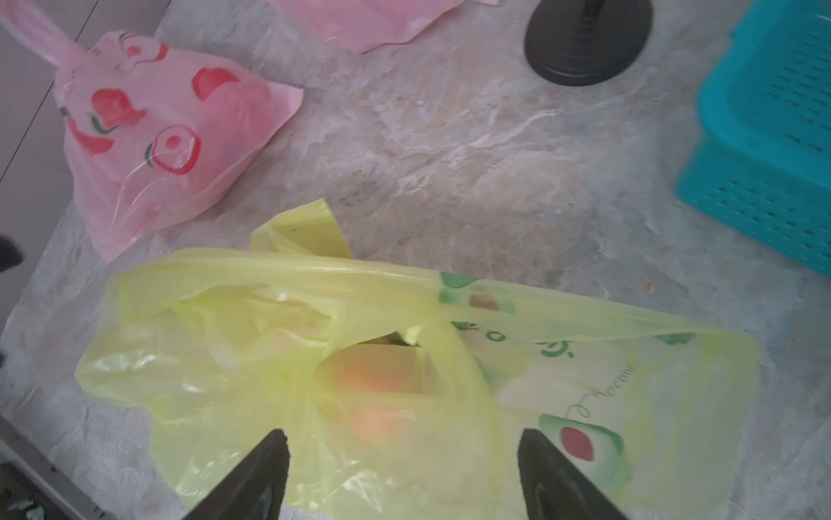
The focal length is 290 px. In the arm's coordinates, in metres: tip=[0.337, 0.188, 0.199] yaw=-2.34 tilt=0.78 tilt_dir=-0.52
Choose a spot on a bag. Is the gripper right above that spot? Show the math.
Bag: at (171, 118)
Spot straight below the gripper: (454, 389)
Error right in the picture ≈ -0.278 m
Error up in the picture ≈ 0.253 m
Picture right, in the arm's axes = (cos(yaw), sin(yaw)) = (cos(-2.34), sin(-2.34)) = (-0.696, -0.718)
Picture up, in the arm's axes = (-sin(yaw), cos(yaw)) = (0.718, -0.696)
Move = error right × picture right + error up × picture up = -0.278 × (-0.696, -0.718) + 0.253 × (0.718, -0.696) = (0.375, 0.024) m
New position = tip + move = (0.337, 0.188) + (0.375, 0.024) = (0.712, 0.212) m
Distance to move = √(0.375² + 0.024²) = 0.376 m
Lined up (within 0.02 m)? 0.376 ≥ 0.02, so no
